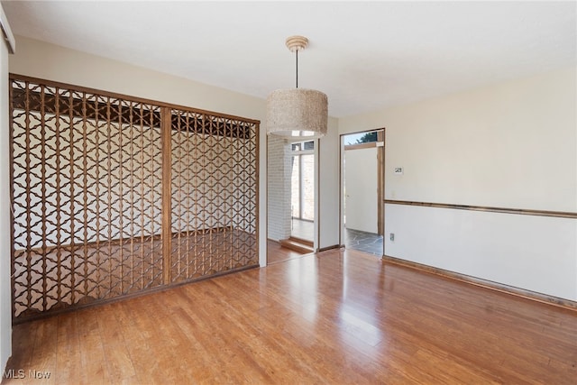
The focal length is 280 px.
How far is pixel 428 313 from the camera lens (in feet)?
8.84

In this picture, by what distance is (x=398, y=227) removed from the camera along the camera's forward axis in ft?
14.4

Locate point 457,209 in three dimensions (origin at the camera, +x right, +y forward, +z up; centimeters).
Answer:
(225, 370, -23)

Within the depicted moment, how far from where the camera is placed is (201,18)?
2088mm

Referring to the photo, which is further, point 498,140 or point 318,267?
point 318,267

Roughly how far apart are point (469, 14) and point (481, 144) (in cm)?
197

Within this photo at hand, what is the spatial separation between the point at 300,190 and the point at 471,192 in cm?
497

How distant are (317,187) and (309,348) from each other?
3.13 m

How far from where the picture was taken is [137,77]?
303cm

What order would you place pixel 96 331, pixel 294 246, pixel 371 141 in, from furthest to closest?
pixel 371 141
pixel 294 246
pixel 96 331

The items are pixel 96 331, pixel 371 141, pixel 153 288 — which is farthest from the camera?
pixel 371 141

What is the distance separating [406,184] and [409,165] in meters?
0.29

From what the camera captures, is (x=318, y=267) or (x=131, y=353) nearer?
(x=131, y=353)

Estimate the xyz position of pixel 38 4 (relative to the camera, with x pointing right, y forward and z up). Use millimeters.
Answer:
(-1759, 1954, 1319)

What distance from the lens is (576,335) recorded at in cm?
234

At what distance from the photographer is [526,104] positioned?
3121 millimetres

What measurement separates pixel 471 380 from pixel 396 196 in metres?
2.90

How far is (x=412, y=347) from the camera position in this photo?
2.13 metres

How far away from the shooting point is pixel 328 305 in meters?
2.84

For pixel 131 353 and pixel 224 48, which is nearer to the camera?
pixel 131 353

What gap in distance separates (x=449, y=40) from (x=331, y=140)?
2.86 m

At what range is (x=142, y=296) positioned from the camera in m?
3.01

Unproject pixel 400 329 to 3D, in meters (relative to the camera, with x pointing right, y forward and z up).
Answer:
(0.96, 2.39, -1.18)
